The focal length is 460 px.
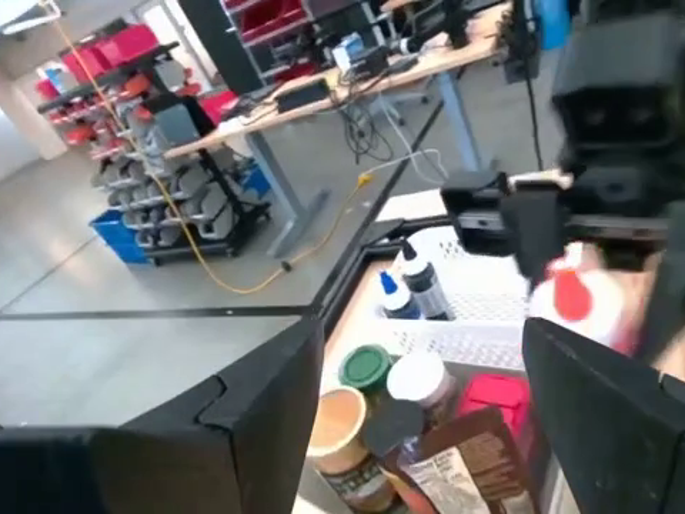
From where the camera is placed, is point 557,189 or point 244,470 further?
point 557,189

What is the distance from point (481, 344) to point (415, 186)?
251.4cm

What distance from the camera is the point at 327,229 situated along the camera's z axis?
2862mm

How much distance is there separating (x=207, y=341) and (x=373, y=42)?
1.695 m

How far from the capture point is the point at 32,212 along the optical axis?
18.527 ft

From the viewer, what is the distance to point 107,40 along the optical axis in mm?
2522

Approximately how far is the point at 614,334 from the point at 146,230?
354.2 cm

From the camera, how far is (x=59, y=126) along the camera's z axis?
3.257 meters

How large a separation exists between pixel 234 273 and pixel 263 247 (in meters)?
0.258

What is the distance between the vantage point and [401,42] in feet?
5.463

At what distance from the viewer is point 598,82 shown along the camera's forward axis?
18.0 centimetres

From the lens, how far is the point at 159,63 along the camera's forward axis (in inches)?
106.21

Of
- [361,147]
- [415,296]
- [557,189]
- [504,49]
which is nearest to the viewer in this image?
[557,189]

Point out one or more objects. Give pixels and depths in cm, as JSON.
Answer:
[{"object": "red bottle", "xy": [574, 309], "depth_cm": 15.1}]

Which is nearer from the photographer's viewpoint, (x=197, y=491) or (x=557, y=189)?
(x=197, y=491)

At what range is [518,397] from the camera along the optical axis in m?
0.312

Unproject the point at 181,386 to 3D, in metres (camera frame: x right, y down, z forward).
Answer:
(-0.734, 0.596, 2.192)

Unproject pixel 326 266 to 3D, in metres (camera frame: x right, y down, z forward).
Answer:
(-0.082, 0.051, 2.504)
